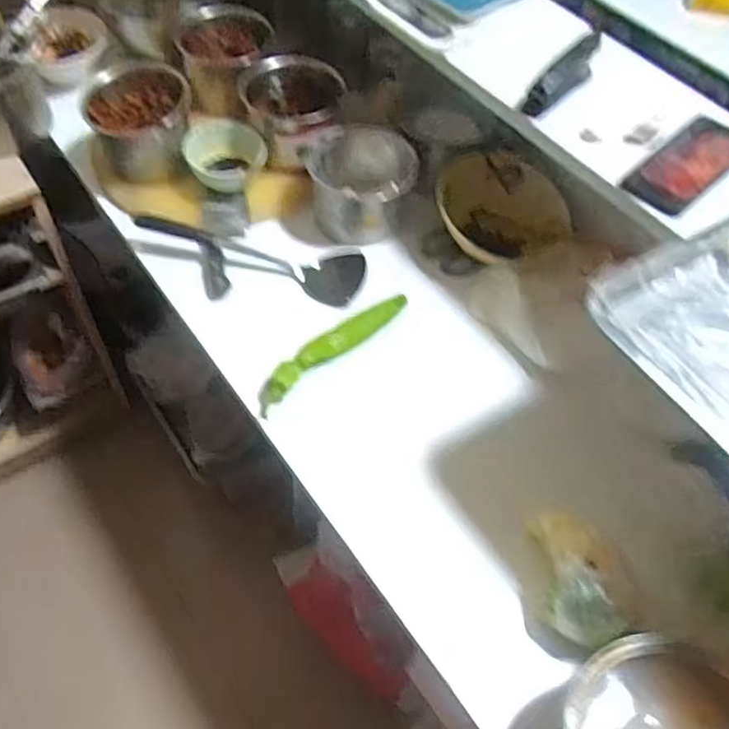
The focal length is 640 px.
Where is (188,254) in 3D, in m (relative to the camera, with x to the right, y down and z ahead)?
(-0.254, -0.156, 0.923)

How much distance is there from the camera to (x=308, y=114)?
37.71 inches

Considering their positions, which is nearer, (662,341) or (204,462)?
(662,341)

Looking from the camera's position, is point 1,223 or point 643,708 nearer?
point 643,708

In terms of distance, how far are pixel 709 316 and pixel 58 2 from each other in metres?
1.090

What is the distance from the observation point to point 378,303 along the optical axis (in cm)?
88.3

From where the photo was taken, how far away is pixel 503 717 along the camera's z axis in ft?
2.007

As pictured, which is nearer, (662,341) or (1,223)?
(662,341)

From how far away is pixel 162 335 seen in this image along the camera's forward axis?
3.793ft

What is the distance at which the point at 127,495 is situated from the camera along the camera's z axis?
142.4 centimetres

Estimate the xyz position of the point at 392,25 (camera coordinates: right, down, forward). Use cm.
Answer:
(3.0, -41.4, 83.9)

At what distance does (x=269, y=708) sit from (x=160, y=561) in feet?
1.316

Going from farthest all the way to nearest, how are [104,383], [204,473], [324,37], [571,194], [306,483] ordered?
[104,383], [204,473], [324,37], [571,194], [306,483]

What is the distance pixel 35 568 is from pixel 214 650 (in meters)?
0.442

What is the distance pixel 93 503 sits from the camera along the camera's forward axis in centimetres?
141.0

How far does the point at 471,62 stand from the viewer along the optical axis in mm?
793

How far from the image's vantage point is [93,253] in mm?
1285

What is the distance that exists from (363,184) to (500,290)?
0.257m

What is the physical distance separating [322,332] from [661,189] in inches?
16.04

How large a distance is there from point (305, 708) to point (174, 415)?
61.8cm

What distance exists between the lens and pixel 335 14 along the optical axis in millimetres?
1083

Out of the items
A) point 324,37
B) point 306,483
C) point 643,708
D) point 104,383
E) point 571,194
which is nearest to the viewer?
point 643,708

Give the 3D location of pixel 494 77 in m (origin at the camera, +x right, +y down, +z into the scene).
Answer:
(0.144, -0.322, 0.779)
